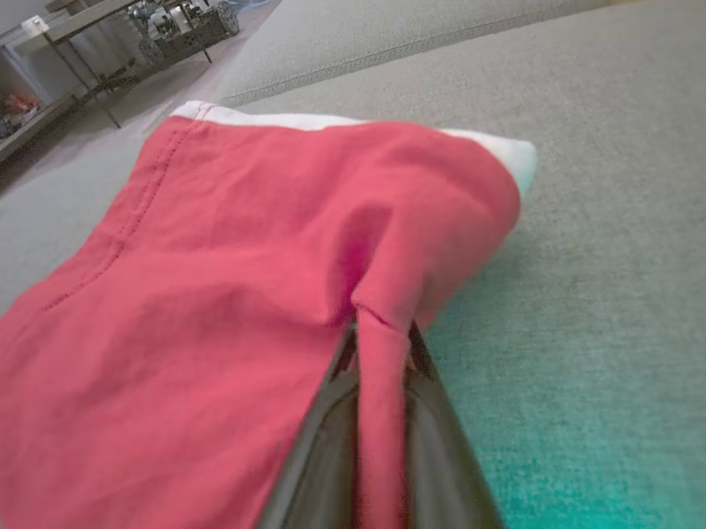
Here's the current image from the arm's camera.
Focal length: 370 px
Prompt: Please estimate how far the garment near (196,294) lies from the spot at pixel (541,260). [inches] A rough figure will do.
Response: Approximately 4 in.

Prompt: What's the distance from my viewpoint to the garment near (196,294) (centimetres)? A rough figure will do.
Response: 11 cm from the camera.

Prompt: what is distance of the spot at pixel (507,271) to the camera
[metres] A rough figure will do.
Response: Its depth is about 0.12 m.

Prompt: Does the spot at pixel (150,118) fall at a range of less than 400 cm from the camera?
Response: Yep

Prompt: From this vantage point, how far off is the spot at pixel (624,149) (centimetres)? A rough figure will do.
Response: Looks like 13 cm.

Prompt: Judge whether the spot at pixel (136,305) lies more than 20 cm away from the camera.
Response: Nope

